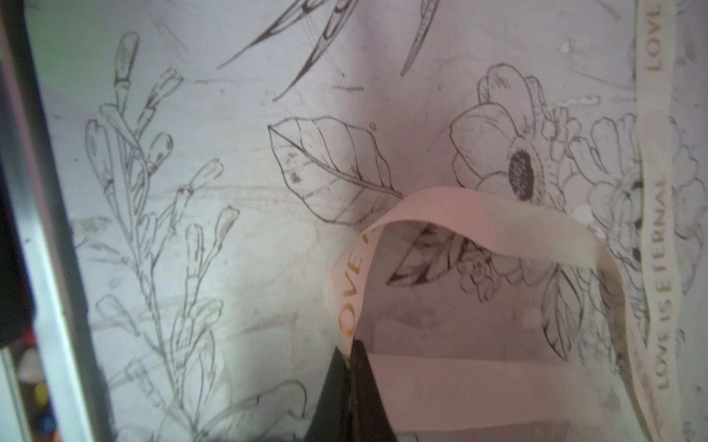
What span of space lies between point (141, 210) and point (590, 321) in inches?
8.41

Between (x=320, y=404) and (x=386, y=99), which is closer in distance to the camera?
(x=320, y=404)

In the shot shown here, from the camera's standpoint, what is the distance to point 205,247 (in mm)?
94

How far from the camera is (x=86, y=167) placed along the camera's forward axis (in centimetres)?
8.6

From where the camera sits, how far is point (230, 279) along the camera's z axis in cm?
9.6

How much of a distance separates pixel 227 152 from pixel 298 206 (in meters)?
0.033

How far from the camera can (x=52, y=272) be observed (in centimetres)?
8.4

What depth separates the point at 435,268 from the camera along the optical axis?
0.370 feet

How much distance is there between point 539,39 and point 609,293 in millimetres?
129

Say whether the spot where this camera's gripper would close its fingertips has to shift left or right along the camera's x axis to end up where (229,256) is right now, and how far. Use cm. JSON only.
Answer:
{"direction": "left", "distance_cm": 4.4}

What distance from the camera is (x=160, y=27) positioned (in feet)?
0.294

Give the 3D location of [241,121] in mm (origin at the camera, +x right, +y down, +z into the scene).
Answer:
(-41, -34, 95)

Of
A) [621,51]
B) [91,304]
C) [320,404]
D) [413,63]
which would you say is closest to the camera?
[320,404]

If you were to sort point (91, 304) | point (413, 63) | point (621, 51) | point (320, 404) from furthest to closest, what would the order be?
point (621, 51)
point (413, 63)
point (91, 304)
point (320, 404)

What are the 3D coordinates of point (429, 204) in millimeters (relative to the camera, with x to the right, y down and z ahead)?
(36, -4, 111)

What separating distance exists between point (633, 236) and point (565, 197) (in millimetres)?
51

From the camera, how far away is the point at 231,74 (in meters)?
0.094

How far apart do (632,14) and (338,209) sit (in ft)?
0.615

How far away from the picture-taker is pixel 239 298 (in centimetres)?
9.6

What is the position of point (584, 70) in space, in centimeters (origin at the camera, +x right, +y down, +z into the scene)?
(12.2, -7.0, 12.8)

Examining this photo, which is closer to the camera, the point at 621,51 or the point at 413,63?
the point at 413,63

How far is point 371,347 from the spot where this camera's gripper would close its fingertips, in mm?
18

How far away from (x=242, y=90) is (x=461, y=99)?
9.4 centimetres

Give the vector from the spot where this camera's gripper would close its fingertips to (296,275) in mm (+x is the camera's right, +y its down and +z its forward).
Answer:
(-19, -28, 6)

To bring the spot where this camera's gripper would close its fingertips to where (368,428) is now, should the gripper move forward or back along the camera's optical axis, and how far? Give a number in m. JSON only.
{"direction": "back", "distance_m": 0.035}

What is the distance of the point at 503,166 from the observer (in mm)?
119

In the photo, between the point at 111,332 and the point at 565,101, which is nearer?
the point at 111,332
